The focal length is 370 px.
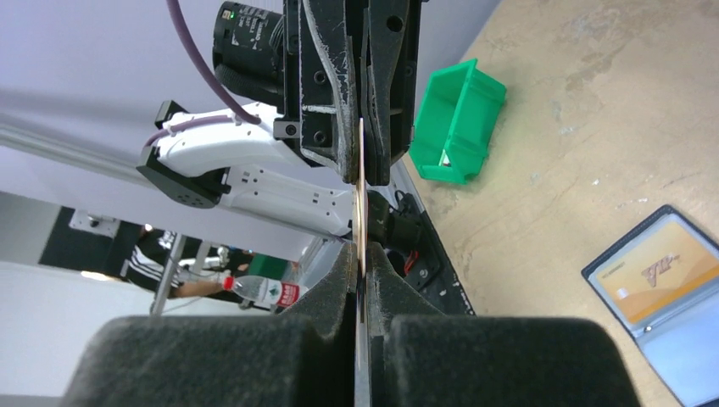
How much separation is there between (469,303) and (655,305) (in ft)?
0.77

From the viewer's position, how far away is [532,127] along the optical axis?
51.0cm

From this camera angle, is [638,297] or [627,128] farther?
[627,128]

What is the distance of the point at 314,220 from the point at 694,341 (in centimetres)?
45.2

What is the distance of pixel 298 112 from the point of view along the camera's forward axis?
21.0 centimetres

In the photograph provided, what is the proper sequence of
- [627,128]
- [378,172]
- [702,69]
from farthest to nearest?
[627,128], [702,69], [378,172]

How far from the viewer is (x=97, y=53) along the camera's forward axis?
645mm

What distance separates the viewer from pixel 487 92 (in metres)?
0.56

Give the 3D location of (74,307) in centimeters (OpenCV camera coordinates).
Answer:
(-201.7, 67.4, 251.0)

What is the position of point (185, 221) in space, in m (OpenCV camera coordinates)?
(-0.537, 0.036, 1.087)

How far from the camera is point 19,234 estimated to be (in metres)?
2.46

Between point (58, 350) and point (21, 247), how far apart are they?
2.433ft

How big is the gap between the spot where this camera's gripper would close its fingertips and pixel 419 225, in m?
0.52

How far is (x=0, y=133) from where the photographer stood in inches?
27.02

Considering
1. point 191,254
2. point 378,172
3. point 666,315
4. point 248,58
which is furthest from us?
point 191,254

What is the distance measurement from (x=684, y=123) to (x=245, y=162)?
0.44 metres

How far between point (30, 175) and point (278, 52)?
1067mm

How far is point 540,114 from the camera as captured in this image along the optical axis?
0.50 meters

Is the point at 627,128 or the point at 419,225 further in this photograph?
the point at 419,225

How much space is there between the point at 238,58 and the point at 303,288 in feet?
2.72

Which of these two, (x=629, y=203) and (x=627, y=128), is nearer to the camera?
(x=629, y=203)

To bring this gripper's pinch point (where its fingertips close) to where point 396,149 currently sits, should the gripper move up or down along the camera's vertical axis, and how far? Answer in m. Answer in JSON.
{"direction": "up", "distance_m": 0.047}

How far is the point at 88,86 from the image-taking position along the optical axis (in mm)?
678

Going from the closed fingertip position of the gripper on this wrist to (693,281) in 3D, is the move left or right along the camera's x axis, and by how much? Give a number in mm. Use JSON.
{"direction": "right", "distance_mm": 271}

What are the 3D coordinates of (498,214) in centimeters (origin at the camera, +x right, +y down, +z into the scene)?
(18.7, 0.7, 51.8)

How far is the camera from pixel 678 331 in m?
0.30

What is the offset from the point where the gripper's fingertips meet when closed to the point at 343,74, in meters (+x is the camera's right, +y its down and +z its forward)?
(-0.007, -0.069, -0.003)
